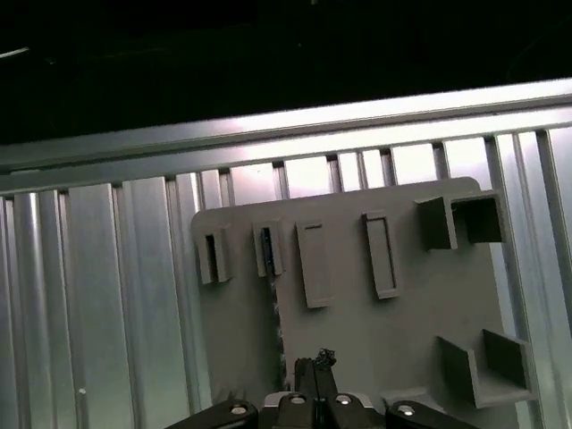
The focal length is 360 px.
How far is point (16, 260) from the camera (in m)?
0.250
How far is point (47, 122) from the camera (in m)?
1.018
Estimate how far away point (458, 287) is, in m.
0.249
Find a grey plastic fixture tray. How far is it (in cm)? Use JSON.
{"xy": [384, 274], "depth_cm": 23.9}
